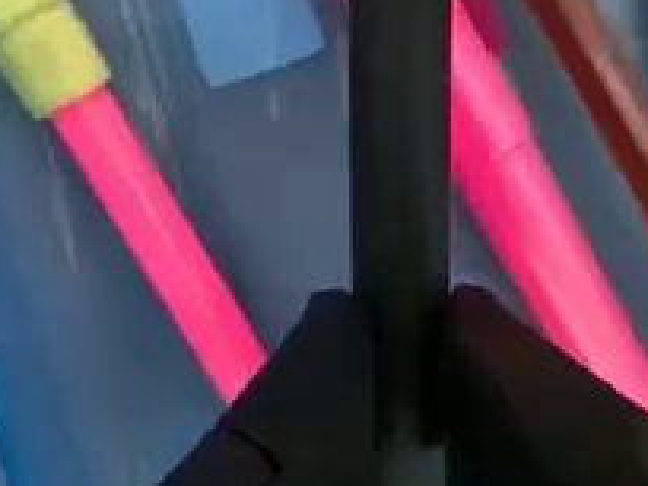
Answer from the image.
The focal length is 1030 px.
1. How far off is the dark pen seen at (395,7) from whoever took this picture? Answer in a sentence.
The dark pen seen at (395,7) sits 0.094 m from the camera.
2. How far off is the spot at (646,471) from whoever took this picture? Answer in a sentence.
The spot at (646,471) sits 0.069 m from the camera.
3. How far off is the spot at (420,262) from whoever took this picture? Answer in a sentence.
The spot at (420,262) sits 0.099 m from the camera.
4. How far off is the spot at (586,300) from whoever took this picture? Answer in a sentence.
The spot at (586,300) sits 0.123 m from the camera.
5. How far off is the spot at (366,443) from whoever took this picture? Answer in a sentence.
The spot at (366,443) sits 0.073 m from the camera.
